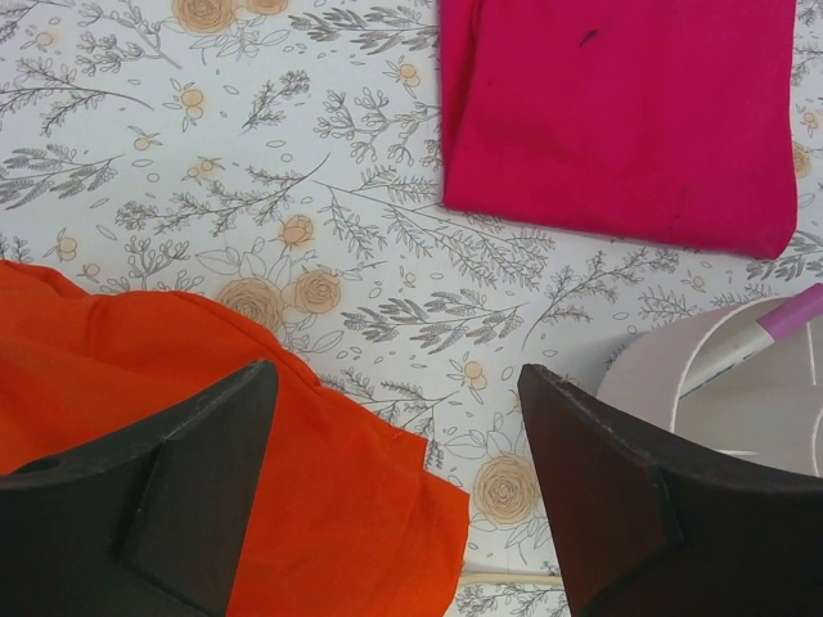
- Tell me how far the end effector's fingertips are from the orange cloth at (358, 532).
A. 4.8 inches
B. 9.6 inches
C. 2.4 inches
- A
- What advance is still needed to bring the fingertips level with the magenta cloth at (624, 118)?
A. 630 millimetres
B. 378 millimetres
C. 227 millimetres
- C
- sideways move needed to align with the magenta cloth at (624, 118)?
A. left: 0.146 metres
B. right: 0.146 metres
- B
